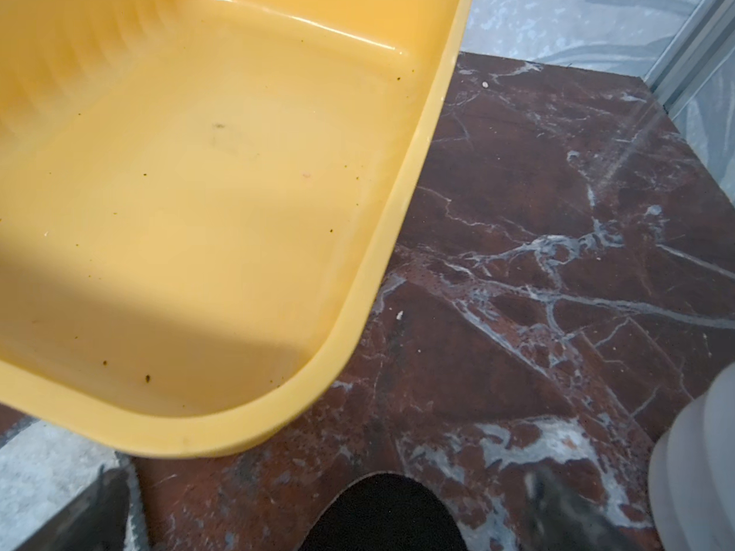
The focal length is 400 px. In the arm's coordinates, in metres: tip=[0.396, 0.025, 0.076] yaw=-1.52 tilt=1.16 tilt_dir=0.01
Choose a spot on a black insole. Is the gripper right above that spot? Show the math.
Black insole: at (376, 548)
Spot straight below the gripper: (309, 529)
Error right in the picture ≈ 0.025 m
Error up in the picture ≈ -0.005 m
Picture right, in the arm's axes = (cos(yaw), sin(yaw)) = (cos(-1.52), sin(-1.52)) = (0.051, -0.999)
Picture up, in the arm's axes = (-sin(yaw), cos(yaw)) = (0.999, 0.051)
Move = error right * picture right + error up * picture up = 0.025 * (0.051, -0.999) + (-0.005) * (0.999, 0.051) = (-0.004, -0.025) m
New position = tip + move = (0.396, 0.025) + (-0.004, -0.025) = (0.392, 0.000) m
Length of the move = sqrt((-0.004)^2 + (-0.025)^2) = 0.025 m
Lined up (within 0.02 m)? 0.025 >= 0.02, so no
